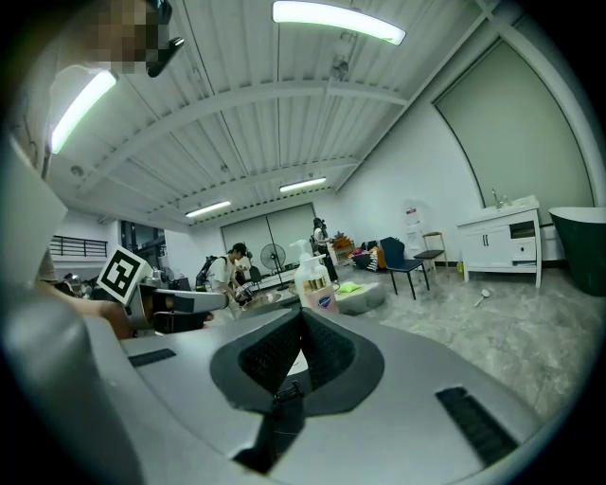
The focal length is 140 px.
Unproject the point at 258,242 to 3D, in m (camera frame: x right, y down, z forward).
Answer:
(-1.402, 0.081, 4.421)

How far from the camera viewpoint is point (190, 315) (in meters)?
0.154

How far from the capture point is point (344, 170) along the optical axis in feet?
13.064

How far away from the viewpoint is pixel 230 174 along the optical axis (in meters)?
2.705

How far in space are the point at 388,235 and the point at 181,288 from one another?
637.7cm

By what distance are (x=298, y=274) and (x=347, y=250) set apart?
4.499m

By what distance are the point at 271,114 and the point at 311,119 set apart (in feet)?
2.217

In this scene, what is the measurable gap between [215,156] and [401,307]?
359.8 centimetres

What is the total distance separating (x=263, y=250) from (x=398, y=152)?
4.255 m

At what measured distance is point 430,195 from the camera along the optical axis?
1.913 meters

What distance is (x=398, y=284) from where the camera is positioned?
6.785ft

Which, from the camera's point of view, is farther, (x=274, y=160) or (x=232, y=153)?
(x=274, y=160)

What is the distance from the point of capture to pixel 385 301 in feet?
5.672

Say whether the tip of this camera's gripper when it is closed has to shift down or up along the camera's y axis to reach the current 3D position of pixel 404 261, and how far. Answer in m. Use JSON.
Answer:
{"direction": "down", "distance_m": 0.259}

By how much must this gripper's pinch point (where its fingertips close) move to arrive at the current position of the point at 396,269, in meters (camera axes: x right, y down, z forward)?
(1.246, 0.330, 1.563)

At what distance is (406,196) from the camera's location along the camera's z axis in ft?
7.898

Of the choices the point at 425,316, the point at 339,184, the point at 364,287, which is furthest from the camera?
the point at 339,184

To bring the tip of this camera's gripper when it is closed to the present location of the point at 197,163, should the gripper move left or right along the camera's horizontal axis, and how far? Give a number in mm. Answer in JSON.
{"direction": "left", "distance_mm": 1837}

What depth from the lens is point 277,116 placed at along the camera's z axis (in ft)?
5.455

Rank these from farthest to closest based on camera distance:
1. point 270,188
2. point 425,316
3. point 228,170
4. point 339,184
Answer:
point 339,184 > point 270,188 > point 228,170 > point 425,316

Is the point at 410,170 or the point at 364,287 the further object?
the point at 410,170

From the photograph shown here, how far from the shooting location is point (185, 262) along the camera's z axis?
415.8 cm

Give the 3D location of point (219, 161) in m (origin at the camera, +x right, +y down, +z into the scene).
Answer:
(-1.507, -1.434, 2.194)

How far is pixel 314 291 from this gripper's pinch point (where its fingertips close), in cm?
22.7

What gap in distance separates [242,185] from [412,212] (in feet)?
11.586

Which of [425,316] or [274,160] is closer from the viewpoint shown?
[425,316]

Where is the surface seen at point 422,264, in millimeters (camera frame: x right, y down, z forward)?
(1624, 328, 1581)
